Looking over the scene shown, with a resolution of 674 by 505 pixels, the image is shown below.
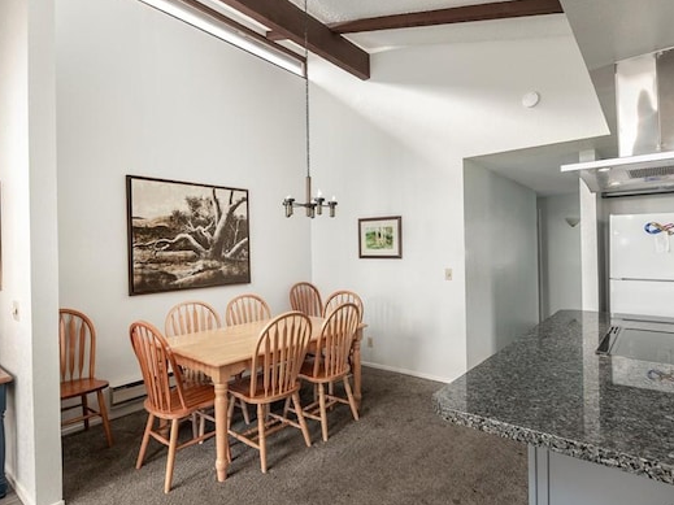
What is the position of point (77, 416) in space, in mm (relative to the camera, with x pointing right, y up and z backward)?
(-1994, -1254, -3105)

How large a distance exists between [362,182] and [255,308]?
1.86 meters

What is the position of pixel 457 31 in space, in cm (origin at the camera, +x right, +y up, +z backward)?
(107, 196, -362)

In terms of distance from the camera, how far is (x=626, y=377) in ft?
4.80

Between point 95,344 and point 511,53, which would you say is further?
point 511,53

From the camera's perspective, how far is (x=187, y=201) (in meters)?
3.81

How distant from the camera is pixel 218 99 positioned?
412 centimetres

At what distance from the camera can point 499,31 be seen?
3.51 meters

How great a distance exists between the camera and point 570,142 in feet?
11.2

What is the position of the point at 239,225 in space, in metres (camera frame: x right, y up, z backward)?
(-1.04, 0.29, -4.30)

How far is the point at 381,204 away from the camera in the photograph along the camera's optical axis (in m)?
4.58

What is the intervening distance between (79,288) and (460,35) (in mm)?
3906

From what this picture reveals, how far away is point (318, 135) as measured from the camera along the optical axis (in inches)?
198

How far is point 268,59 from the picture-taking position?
4.63m

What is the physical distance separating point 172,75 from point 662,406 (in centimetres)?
409

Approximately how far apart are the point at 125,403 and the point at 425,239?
3143mm

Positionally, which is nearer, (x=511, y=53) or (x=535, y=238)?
(x=511, y=53)

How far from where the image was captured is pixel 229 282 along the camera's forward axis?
4.20 metres

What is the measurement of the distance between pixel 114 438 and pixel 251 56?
387 cm

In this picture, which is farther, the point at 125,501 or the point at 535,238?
the point at 535,238

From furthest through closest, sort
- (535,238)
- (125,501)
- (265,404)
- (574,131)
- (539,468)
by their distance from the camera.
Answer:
1. (535,238)
2. (574,131)
3. (265,404)
4. (125,501)
5. (539,468)

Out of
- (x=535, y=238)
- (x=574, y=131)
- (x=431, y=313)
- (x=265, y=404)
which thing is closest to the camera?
(x=265, y=404)

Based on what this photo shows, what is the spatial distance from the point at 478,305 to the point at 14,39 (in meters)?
4.22
